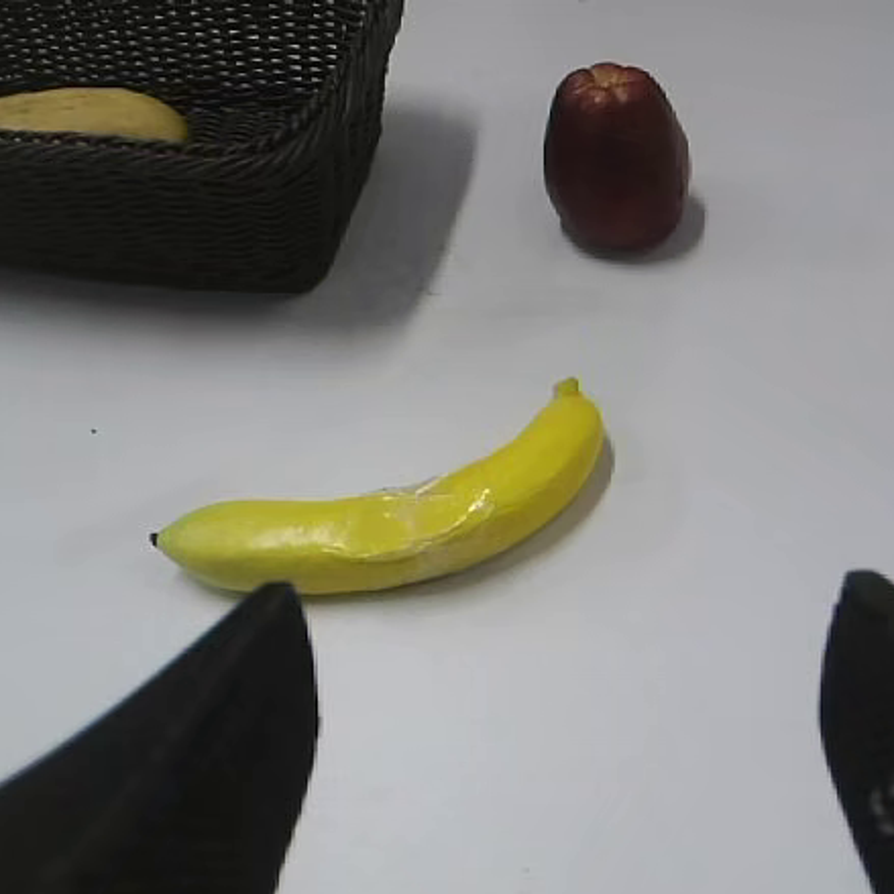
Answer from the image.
* **the red apple at (618, 155) in-plane TCP correction:** Right: 0.027 m and up: 0.008 m
* **the banana at (398, 512) left/right of gripper:** Left
* **the basket at (174, 204) lateral displacement from the gripper axis:** Left: 0.163 m
* **fingertip advance needed to reach the red apple at (618, 155):** 0.366 m
* **the basket at (174, 204) camera depth:** 0.427 m
* **the banana at (398, 512) z distance from camera:** 0.365 m
